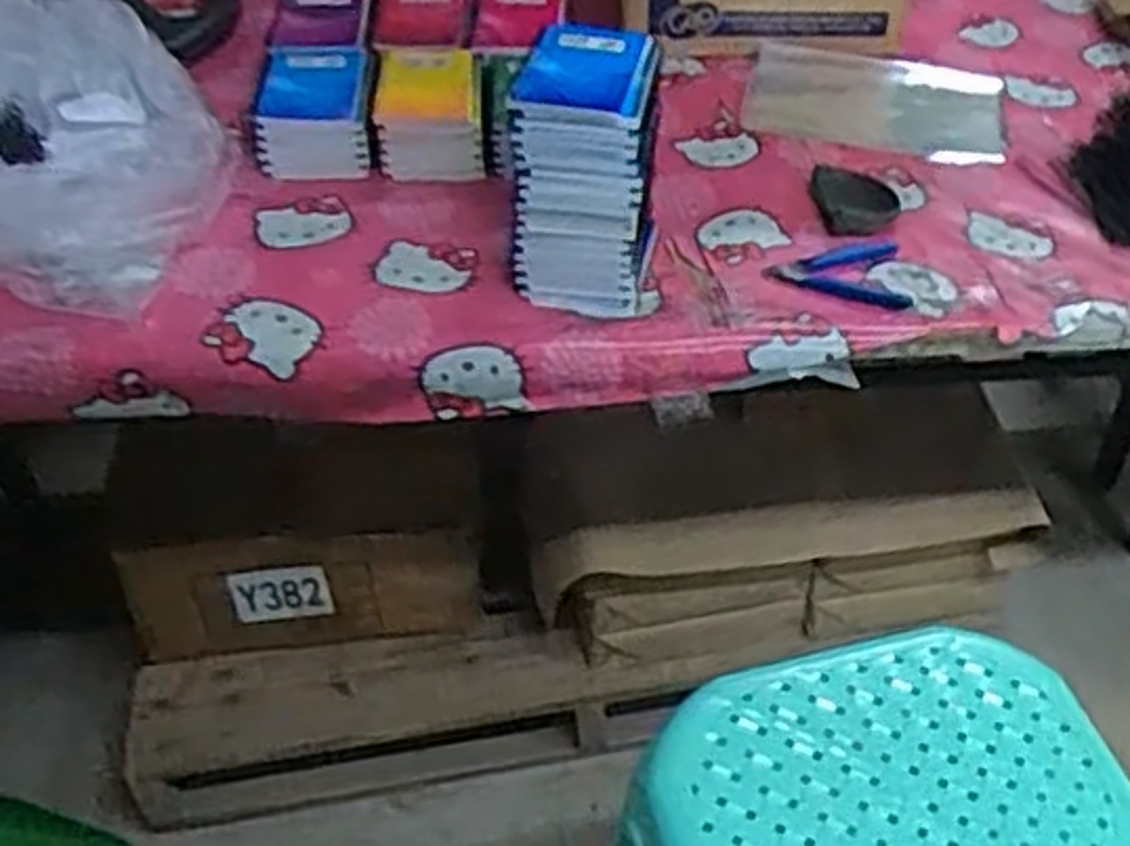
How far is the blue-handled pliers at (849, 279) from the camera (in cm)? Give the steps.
Edge pixels: (767, 271), (913, 303)
Actual size across the view ≈ 13.1 cm
Size in the image = sqrt((913 - 767)^2 + (303 - 271)^2) = 149 px
Focal length ≈ 1240 px
Distance = focal length * actual size / size in the image = 1240 * 13.1 / 149 = 109.0 cm
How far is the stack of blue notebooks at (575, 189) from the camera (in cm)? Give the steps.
Edge pixels: (590, 27), (575, 316)
Actual size across the view ≈ 23.4 cm
Size in the image = sqrt((590 - 575)^2 + (316 - 27)^2) = 289 px
Distance = focal length * actual size / size in the image = 1240 * 23.4 / 289 = 100.4 cm
